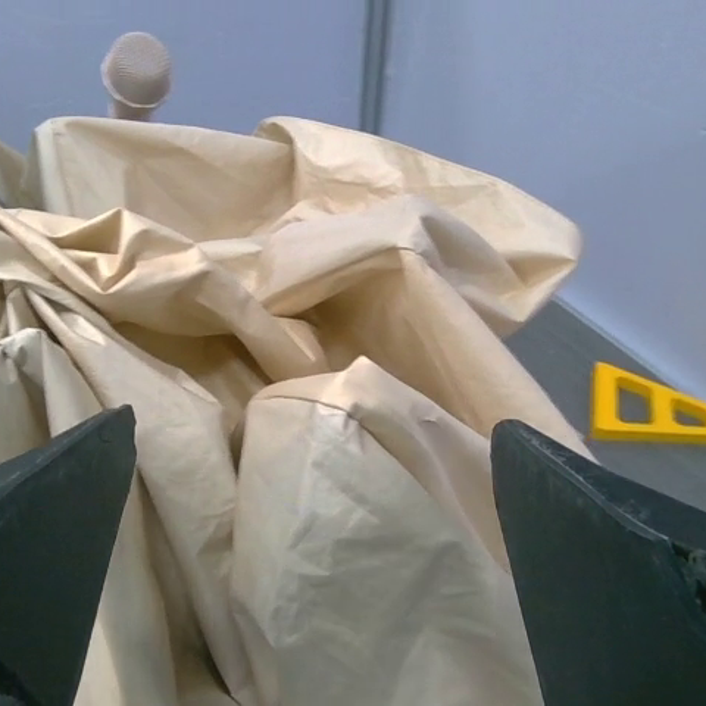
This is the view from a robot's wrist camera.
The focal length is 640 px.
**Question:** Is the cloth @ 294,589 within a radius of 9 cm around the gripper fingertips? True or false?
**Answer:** true

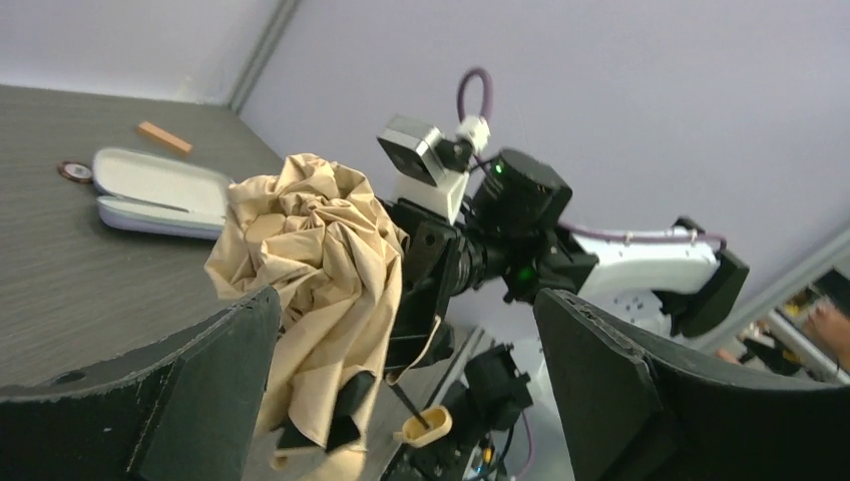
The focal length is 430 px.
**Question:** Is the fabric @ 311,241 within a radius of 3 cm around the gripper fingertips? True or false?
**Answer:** false

